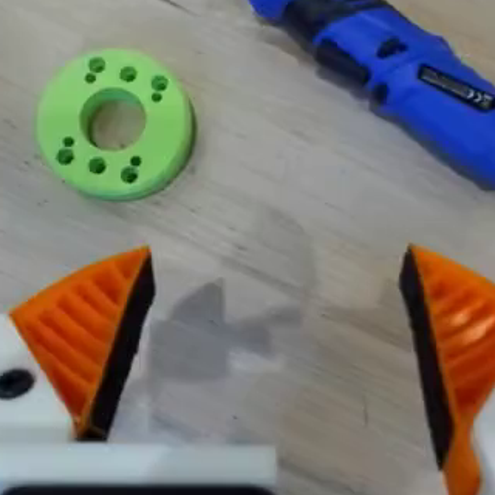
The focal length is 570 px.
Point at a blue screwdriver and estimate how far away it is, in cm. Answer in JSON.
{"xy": [406, 81], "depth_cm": 31.5}
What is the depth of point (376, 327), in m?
0.333
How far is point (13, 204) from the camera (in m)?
0.339
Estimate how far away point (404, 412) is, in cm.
32.7
